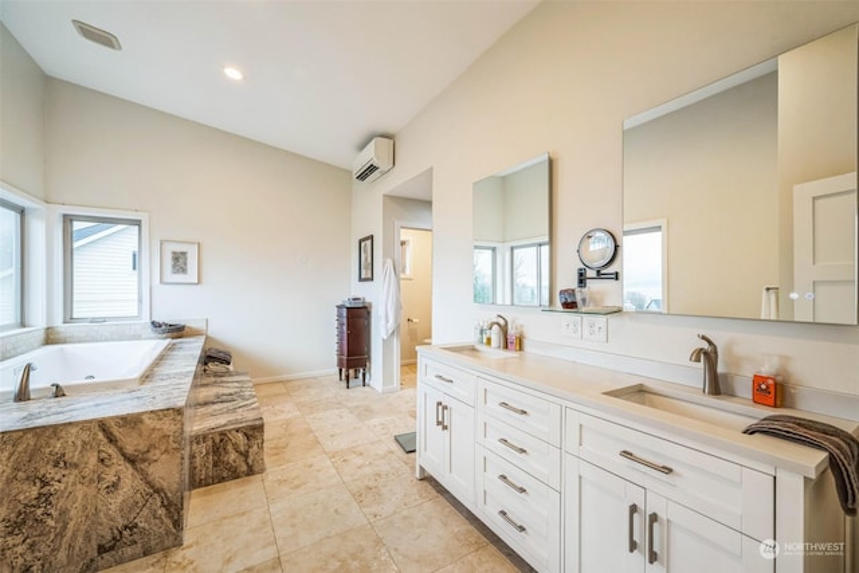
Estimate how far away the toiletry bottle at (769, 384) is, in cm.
112.7
